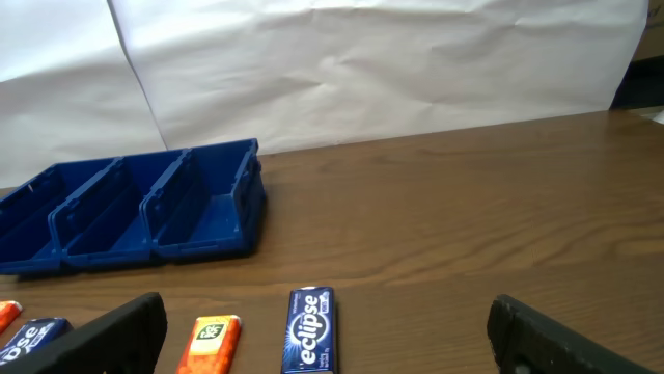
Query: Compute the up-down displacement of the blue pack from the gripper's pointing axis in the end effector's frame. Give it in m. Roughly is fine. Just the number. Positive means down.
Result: 0.15
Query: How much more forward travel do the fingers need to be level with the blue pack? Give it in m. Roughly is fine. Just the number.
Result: 0.11
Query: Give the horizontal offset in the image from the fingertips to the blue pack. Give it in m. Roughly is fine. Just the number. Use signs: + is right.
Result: -0.02
